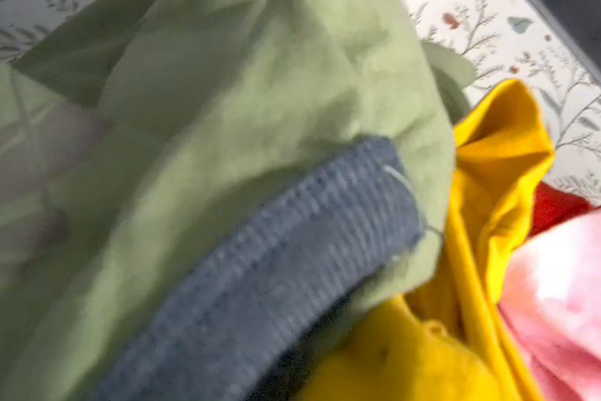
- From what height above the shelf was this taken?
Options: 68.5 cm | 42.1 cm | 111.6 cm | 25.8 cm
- 25.8 cm
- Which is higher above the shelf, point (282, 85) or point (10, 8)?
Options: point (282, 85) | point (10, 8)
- point (282, 85)
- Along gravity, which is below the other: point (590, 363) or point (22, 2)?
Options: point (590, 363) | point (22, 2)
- point (22, 2)
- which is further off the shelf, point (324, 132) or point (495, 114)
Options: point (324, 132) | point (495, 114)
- point (324, 132)
